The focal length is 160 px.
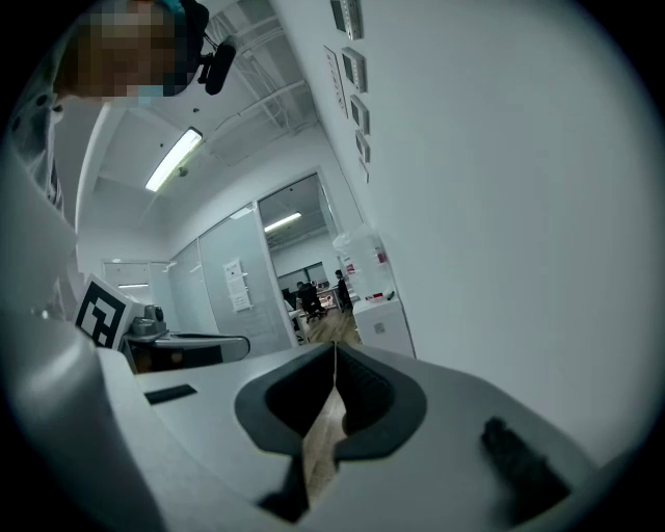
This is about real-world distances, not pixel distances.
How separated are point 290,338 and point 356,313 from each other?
1.257m

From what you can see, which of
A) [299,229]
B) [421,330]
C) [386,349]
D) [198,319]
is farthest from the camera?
[299,229]

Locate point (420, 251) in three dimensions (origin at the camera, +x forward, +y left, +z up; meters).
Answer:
(0.352, -0.208, 0.034)

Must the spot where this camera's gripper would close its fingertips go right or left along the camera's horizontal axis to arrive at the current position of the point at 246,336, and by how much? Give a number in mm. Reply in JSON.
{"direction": "left", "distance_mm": 1195}

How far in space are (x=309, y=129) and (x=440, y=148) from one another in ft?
8.067

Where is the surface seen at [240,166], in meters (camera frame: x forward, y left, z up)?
(1.969, 1.463, 1.539)

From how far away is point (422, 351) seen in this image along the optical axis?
622 mm

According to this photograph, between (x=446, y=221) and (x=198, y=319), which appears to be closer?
(x=446, y=221)

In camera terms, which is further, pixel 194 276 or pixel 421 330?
pixel 194 276

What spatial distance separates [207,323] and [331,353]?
295.5cm

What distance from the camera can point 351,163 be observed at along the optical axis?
81.3cm

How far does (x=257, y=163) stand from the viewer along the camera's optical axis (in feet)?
6.265

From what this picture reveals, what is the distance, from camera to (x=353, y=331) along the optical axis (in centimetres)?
272.0

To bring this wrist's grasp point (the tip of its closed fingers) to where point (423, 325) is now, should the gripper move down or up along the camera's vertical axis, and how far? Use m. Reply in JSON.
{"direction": "down", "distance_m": 0.167}

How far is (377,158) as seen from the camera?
384 millimetres

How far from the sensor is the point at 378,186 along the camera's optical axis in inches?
19.74

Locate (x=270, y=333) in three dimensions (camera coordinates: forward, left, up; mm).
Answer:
(1797, 808, -846)

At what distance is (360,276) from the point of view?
90.9 centimetres

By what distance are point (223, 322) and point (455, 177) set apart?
269.7 centimetres

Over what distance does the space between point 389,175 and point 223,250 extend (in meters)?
2.345

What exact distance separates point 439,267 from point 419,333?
1.516ft

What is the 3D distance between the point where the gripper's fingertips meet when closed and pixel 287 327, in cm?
187.5

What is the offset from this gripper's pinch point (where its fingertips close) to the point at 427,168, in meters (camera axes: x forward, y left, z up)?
(0.085, -0.146, 0.198)

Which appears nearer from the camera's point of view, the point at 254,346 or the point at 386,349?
the point at 386,349

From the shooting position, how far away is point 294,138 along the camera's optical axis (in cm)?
181.0

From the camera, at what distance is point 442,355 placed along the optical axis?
0.364 metres

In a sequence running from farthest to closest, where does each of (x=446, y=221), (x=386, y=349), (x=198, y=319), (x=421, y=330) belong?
1. (x=198, y=319)
2. (x=386, y=349)
3. (x=421, y=330)
4. (x=446, y=221)
